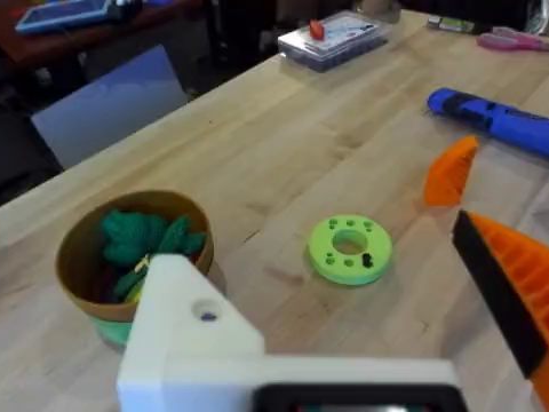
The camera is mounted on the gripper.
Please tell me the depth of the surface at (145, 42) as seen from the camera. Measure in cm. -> about 322 cm
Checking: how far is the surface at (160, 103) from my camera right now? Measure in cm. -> about 172 cm
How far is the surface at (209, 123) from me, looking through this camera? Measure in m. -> about 0.69 m
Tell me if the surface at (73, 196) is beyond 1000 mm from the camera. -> nope
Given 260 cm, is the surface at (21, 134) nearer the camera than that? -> yep
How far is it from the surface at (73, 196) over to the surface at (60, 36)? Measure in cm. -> about 102 cm
